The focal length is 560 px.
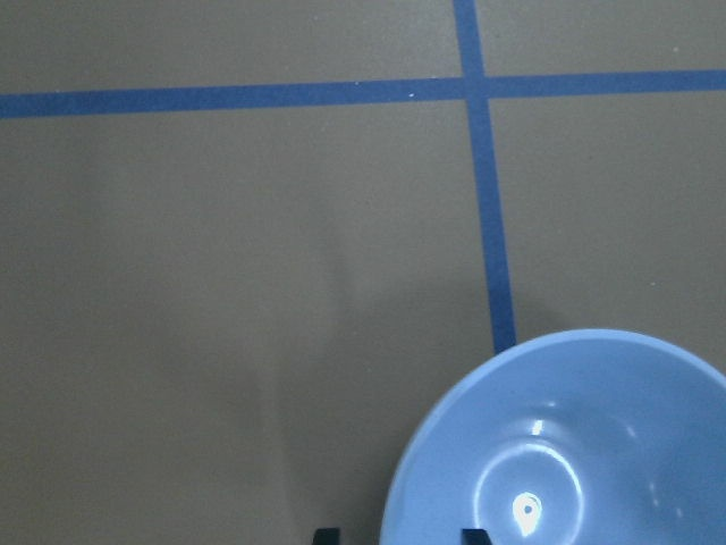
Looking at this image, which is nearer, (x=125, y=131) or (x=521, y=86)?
(x=125, y=131)

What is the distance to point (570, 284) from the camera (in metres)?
0.240

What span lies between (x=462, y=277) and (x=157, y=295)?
0.124 meters

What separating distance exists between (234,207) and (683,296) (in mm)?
198

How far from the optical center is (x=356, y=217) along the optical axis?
0.766 ft

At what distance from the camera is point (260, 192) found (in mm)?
230

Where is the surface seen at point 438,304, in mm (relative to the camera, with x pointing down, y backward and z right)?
(14, -233, 12)

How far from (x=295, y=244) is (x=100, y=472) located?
11.4 cm

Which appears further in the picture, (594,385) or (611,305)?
(611,305)

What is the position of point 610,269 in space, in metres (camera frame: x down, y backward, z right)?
(-0.001, -0.243, 0.088)

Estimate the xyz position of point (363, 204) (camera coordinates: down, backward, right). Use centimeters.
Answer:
(-2.9, -23.5, -2.0)

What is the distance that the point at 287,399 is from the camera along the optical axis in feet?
0.723

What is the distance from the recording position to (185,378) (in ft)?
0.711

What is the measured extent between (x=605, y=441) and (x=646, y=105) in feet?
0.501

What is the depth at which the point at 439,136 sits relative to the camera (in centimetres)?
24.3

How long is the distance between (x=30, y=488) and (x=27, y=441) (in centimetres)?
1.8

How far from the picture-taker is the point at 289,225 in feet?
0.753

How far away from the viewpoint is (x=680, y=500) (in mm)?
207

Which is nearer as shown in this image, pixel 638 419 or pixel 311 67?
pixel 638 419

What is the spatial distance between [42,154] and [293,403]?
0.142m

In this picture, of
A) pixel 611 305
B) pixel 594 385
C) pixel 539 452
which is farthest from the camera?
pixel 611 305

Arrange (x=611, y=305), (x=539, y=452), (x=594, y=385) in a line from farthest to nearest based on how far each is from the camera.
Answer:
(x=611, y=305) → (x=539, y=452) → (x=594, y=385)

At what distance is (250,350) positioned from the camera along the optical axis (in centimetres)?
22.1
